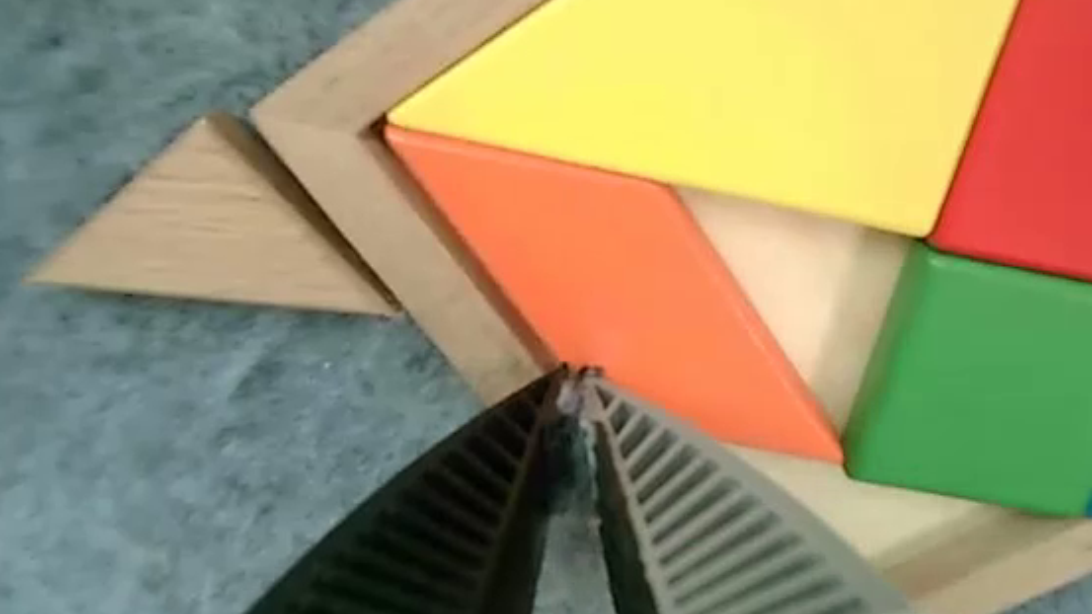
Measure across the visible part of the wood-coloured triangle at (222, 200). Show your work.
Physical size ≈ 2.4 cm
Opposite edges: (213, 301), (230, 120)
Size in pixels = √((230 − 213)² + (301 − 120)²) = 182 px
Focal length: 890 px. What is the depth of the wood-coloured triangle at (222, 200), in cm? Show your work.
Depth = focal length × physical size / size in pixels = 890 × 2.4 / 182 = 11.7 cm
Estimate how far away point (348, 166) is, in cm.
11.2
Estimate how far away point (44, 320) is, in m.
0.131
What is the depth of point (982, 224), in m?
0.111
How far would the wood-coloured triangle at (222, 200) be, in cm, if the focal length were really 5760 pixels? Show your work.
Depth = focal length × physical size / size in pixels = 5760 × 2.4 / 182 = 76.0 cm
